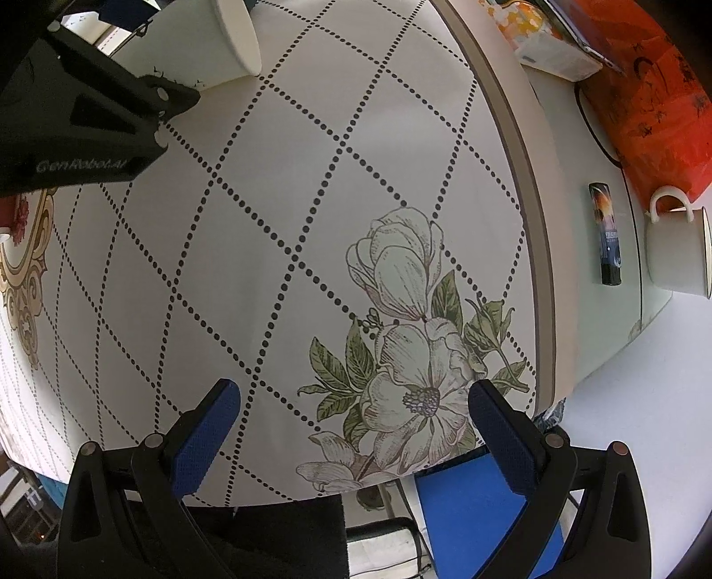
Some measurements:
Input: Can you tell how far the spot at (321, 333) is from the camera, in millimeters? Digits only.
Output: 278
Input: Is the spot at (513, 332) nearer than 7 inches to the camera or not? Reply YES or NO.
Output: NO.
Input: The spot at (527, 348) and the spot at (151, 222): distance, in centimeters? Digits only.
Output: 50.4
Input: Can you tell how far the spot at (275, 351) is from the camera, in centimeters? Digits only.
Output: 27.3
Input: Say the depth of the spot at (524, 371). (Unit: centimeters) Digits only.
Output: 34.2
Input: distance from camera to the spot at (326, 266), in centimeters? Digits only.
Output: 26.9
